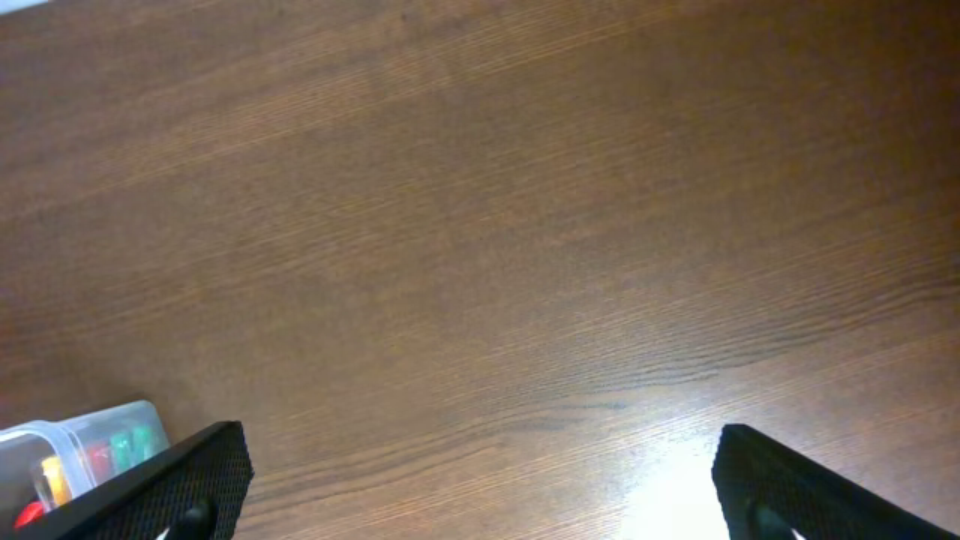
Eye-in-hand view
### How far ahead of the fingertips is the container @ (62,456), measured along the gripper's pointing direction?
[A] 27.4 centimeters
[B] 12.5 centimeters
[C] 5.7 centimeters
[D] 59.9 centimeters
B

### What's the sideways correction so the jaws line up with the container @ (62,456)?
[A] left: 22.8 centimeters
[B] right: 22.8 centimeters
A

